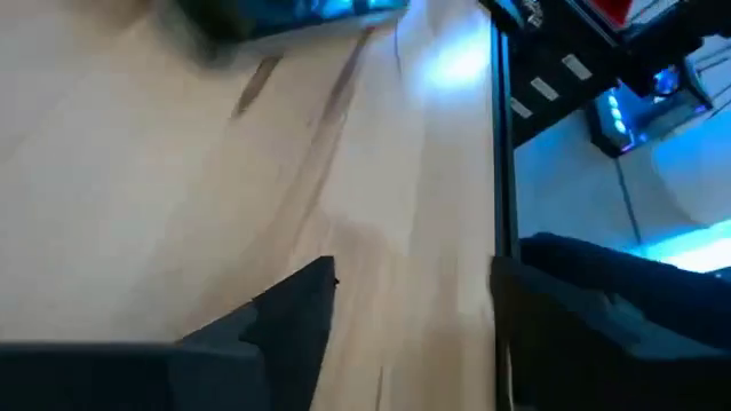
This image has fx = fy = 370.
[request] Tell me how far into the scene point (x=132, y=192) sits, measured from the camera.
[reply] 12.8 cm
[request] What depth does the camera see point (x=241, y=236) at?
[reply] 14.3 cm
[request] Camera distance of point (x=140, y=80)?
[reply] 14.7 cm
